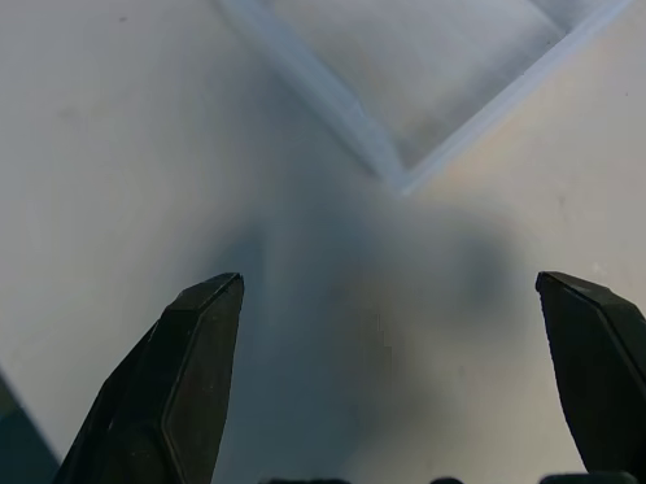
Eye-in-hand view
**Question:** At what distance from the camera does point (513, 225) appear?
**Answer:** Depth: 0.172m.

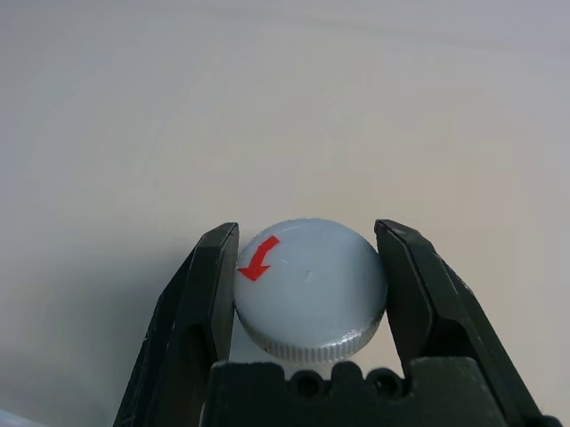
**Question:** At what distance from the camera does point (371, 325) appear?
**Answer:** Depth: 0.106m.

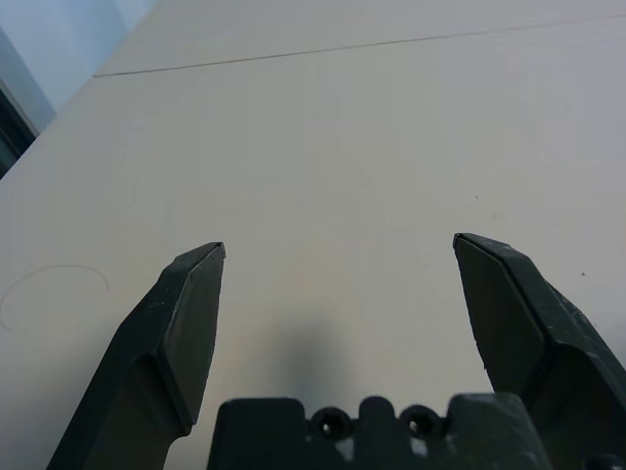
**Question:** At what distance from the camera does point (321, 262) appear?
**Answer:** Depth: 0.229m.

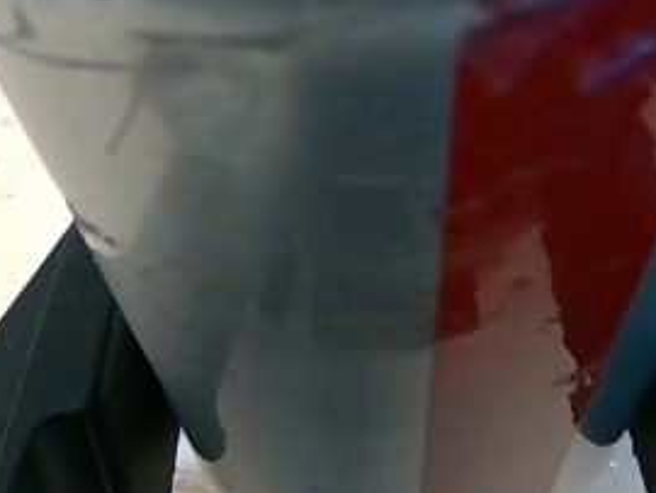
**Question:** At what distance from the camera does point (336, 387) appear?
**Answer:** Depth: 0.078m.

